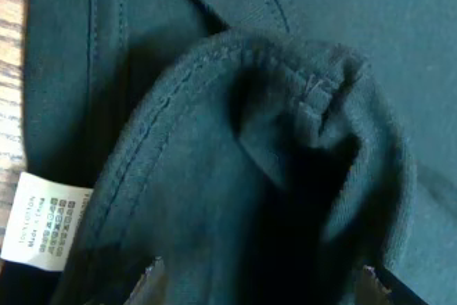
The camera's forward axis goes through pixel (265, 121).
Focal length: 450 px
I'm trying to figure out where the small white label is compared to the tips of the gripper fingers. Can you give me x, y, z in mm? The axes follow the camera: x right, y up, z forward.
[-61, 10, 34]
